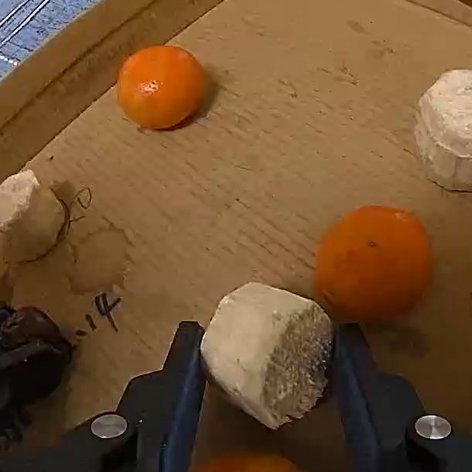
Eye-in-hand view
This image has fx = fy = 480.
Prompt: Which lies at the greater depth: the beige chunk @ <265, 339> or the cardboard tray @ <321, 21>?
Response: The cardboard tray

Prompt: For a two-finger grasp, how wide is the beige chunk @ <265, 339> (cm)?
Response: 3.1 cm

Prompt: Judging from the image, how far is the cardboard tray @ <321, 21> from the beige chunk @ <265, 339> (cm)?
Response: 15.9 cm

